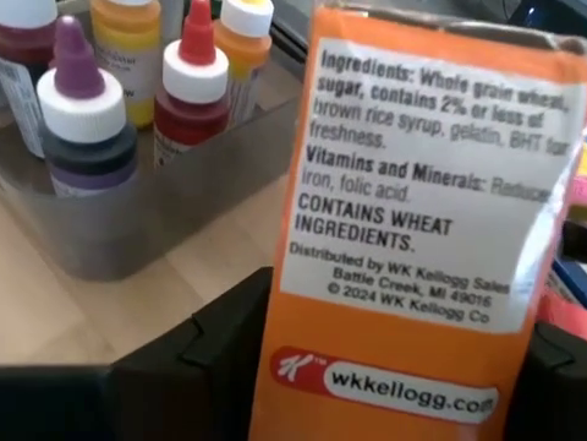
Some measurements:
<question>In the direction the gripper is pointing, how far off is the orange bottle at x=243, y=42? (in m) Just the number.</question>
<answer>0.140</answer>
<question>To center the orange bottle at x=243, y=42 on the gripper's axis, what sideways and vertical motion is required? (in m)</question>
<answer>0.051 left, 0.070 up</answer>
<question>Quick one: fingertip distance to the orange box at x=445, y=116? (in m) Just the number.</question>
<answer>0.061</answer>
